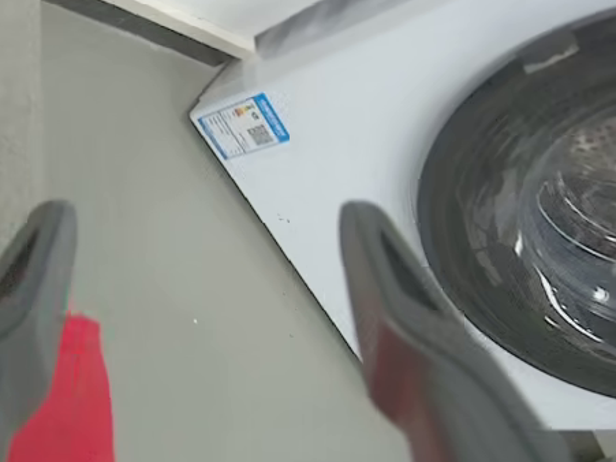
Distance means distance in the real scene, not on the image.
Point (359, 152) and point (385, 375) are 70.3 centimeters apart.
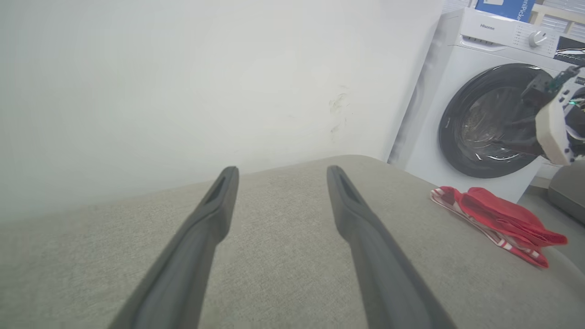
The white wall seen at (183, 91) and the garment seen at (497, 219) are 59.2 centimeters apart.
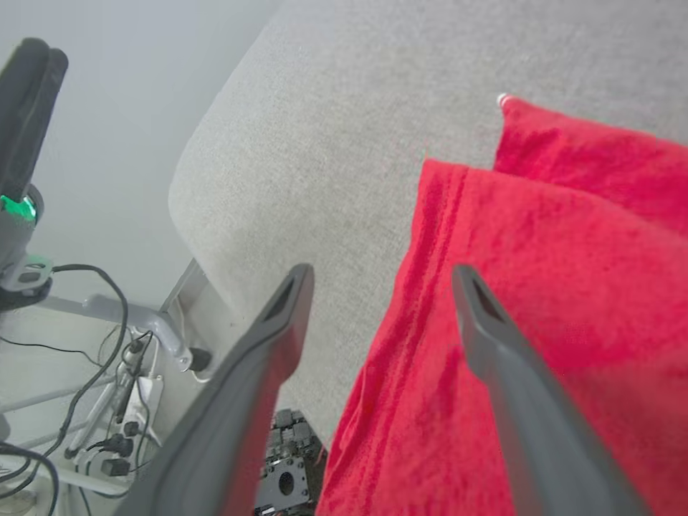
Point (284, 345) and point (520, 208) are 9.5 centimeters apart.
